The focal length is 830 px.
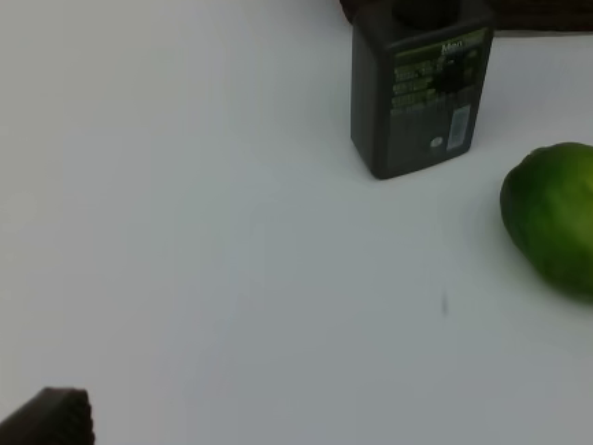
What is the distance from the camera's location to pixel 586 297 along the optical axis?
1.116 ft

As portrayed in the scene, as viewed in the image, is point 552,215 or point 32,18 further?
point 32,18

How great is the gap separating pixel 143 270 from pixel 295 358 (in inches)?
3.22

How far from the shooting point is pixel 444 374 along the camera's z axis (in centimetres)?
33.6

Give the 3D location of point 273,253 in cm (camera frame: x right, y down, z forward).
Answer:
(-1.1, 1.4, 37.7)

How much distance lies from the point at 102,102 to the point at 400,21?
7.27 inches

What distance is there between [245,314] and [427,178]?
0.370 ft

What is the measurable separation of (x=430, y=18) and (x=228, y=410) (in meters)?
0.173

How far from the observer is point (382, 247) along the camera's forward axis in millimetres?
377

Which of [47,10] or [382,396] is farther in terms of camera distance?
[47,10]

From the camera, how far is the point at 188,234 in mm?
386

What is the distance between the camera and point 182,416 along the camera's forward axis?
330mm

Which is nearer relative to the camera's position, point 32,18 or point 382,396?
point 382,396

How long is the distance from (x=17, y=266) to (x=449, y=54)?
211mm

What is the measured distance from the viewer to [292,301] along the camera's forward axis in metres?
0.361

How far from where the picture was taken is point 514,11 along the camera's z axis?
440mm

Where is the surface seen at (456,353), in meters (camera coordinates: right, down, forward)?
(0.065, 0.054, 0.341)

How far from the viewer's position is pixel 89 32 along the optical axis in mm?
480

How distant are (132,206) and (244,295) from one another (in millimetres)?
76

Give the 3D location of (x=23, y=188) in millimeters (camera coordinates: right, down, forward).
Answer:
(-131, -17, 408)

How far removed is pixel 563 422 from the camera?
0.321 metres
